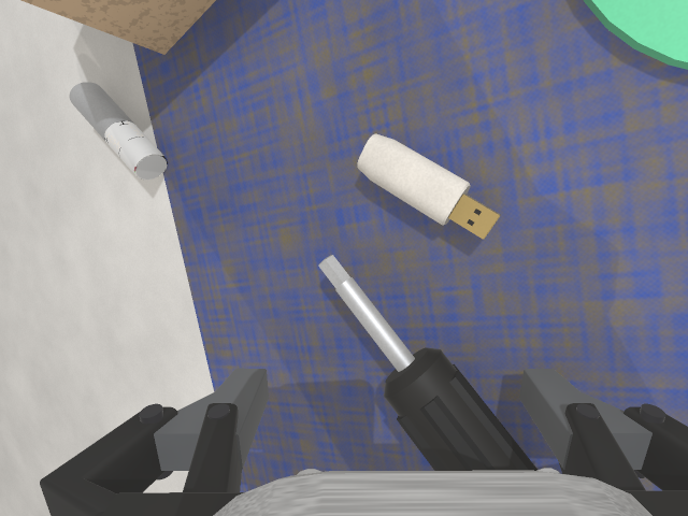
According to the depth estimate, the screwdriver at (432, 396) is 10.0 centimetres from the camera.
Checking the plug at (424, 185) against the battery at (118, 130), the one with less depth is the plug.
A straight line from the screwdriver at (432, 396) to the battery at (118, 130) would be 16.1 centimetres long.
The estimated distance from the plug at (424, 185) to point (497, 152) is 2.4 centimetres.
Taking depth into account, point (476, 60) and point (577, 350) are 8.9 centimetres apart.
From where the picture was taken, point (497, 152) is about 10.2 centimetres away.
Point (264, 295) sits 15.2 centimetres from the camera.
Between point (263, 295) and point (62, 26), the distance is 16.7 centimetres.
